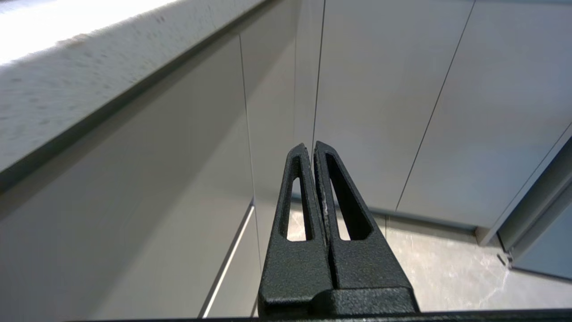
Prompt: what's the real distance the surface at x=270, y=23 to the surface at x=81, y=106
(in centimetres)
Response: Approx. 42.5 centimetres

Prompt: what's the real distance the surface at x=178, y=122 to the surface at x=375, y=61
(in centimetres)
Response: Approx. 60.1 centimetres

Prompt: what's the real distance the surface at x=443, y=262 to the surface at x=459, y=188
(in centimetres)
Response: Approx. 26.6 centimetres

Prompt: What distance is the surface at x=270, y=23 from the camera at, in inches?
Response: Approx. 19.9 inches

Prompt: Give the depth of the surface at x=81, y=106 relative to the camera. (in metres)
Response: Approx. 0.153 metres

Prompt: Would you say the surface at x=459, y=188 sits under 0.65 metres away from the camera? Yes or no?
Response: No

